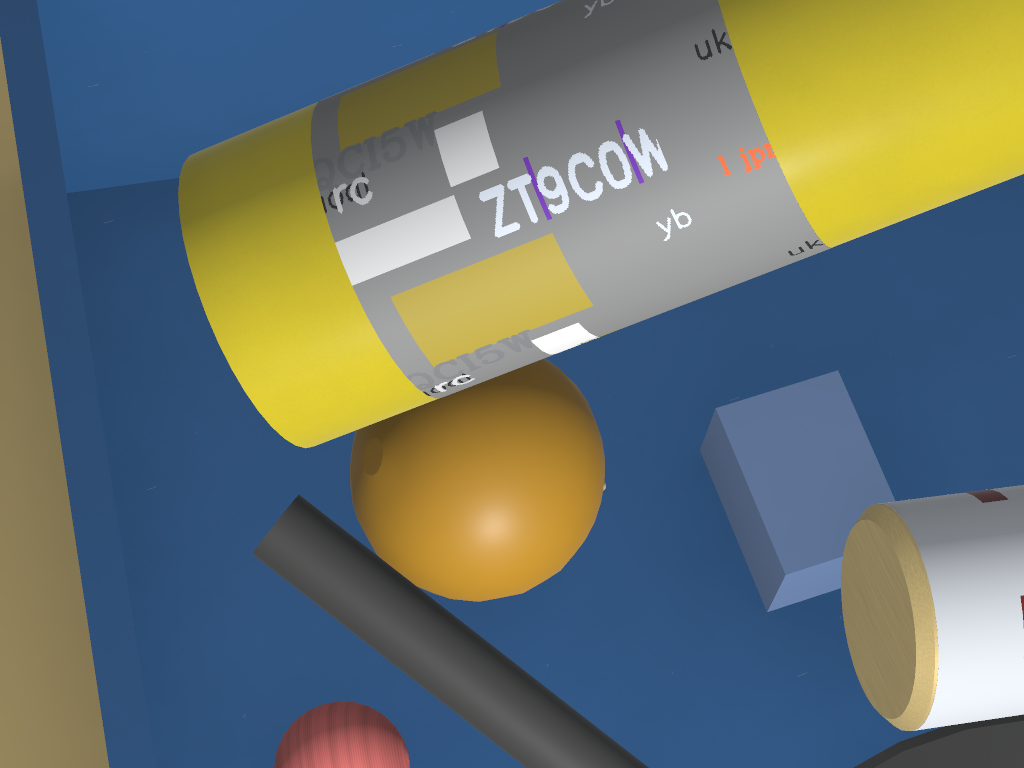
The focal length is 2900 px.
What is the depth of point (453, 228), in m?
0.749
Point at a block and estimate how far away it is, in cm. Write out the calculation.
Pixel: (793, 483)
Endpoints: (763, 393), (840, 579)
Size in the image = √((840 − 763)² + (579 − 393)²) = 201 px
Real size ≈ 6.2 cm
Depth = focal length × real size / size in the image = 2900 × 6.2 / 201 = 89.5 cm
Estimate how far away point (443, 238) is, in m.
0.750
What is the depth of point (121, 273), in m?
0.934
